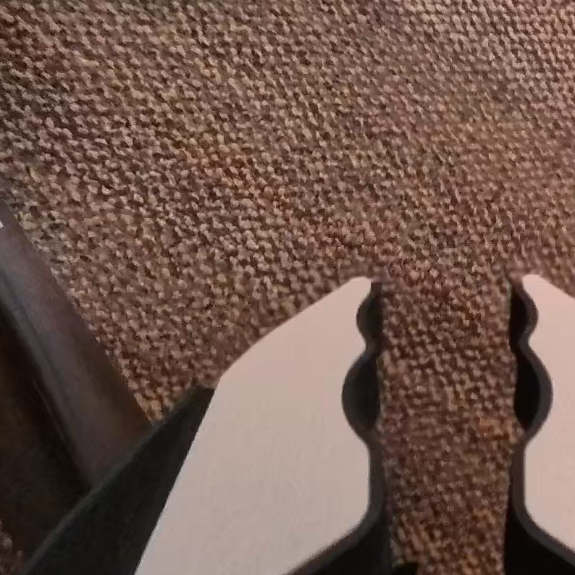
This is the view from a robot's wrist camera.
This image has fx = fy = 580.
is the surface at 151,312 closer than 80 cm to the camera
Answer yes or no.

yes

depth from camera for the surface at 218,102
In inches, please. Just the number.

14

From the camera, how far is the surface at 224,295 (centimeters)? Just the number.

33

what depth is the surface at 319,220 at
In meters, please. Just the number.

0.34

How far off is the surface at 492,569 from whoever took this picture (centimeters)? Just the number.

30

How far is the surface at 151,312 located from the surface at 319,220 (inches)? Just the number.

4

